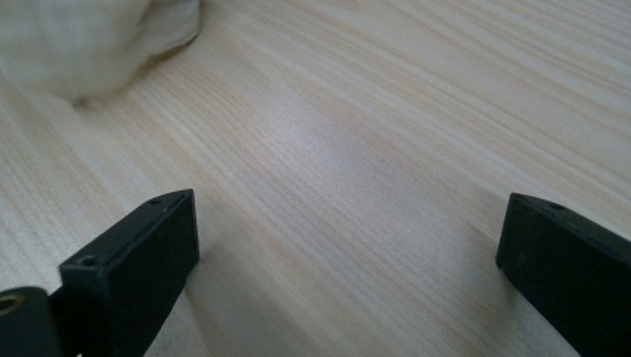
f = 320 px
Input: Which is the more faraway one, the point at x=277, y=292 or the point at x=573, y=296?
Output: the point at x=277, y=292
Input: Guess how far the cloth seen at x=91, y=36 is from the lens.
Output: ~11.4 cm
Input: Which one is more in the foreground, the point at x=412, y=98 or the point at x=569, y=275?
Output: the point at x=569, y=275
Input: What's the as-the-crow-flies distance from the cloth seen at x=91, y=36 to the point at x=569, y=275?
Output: ~15.5 cm
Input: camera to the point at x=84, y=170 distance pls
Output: ~11.3 cm
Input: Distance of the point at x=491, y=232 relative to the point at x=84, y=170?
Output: ~13.9 cm
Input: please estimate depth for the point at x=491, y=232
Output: ~10.2 cm
